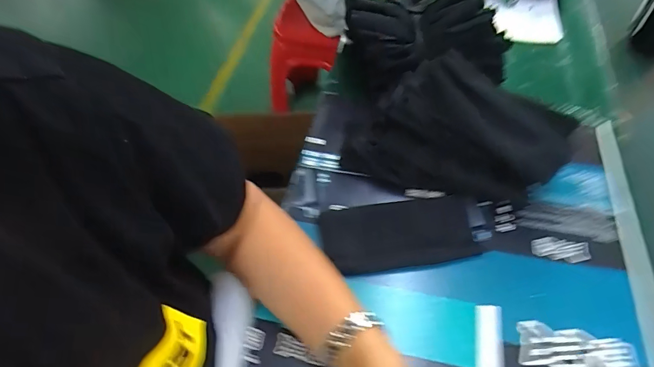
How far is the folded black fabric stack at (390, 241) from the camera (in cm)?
42.8
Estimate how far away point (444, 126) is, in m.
0.41
